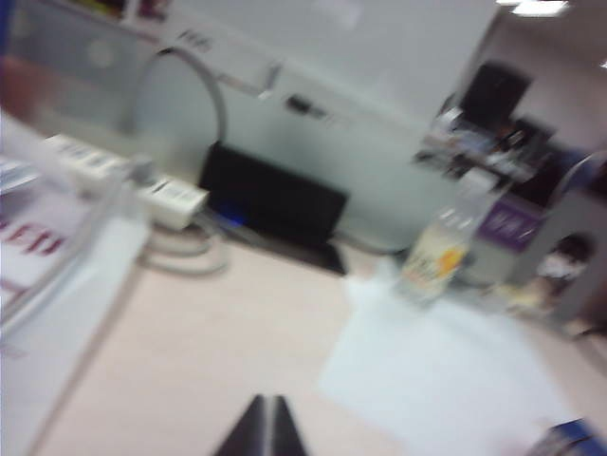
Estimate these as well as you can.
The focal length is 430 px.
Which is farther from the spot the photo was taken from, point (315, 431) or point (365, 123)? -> point (365, 123)
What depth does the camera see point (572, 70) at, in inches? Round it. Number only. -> 122
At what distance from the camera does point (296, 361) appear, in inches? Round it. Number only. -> 16
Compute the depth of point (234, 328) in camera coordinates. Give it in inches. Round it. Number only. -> 16
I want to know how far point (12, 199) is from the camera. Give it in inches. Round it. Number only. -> 15
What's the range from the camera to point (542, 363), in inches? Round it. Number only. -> 25
